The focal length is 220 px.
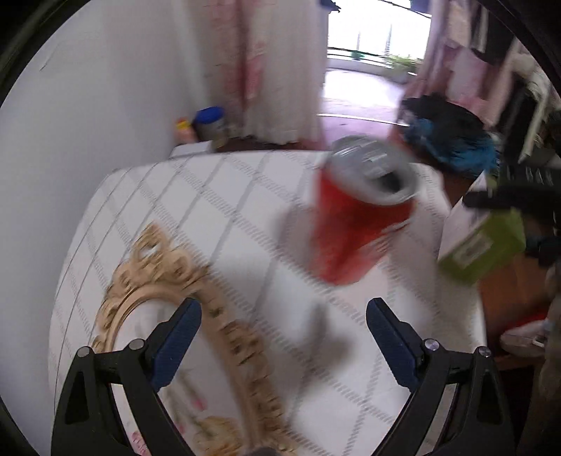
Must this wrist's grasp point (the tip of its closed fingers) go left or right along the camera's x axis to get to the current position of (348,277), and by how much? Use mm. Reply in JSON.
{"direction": "right", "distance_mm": 58}

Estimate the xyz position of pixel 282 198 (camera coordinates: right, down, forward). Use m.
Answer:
(0.000, -0.047, 0.245)

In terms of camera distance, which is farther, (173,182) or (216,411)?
(173,182)

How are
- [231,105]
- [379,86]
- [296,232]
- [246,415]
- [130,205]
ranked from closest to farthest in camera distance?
[246,415], [296,232], [130,205], [231,105], [379,86]

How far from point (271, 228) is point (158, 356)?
0.174m

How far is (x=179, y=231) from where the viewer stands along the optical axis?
226 mm

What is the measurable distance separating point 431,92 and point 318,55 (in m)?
0.679

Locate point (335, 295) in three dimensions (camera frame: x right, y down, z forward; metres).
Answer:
(0.049, 0.051, 0.188)

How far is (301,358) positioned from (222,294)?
0.303 feet

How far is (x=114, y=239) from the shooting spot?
22.3 centimetres

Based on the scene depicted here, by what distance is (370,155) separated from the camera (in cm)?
11.9

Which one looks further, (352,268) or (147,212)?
(147,212)

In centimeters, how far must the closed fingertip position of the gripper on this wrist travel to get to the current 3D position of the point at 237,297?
7.3

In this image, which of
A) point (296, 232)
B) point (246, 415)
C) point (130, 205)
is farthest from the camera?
point (130, 205)

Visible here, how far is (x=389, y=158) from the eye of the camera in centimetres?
11.8

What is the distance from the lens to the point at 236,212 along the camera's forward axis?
236 millimetres

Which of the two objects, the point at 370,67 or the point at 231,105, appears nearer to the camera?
the point at 231,105

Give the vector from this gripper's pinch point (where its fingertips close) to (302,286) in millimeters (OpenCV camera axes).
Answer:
(19, 9, 63)

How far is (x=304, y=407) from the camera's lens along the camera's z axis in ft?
0.454

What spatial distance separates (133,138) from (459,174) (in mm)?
1566

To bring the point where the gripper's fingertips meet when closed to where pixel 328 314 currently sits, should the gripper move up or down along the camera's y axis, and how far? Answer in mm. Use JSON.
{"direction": "down", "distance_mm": 33}

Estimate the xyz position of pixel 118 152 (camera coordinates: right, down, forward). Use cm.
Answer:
(-51.7, -27.3, 49.4)

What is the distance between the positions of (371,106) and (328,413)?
1.666 meters

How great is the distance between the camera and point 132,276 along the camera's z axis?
198mm

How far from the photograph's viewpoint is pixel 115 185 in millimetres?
274

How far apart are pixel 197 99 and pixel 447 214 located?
1289 millimetres

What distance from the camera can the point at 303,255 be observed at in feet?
0.685
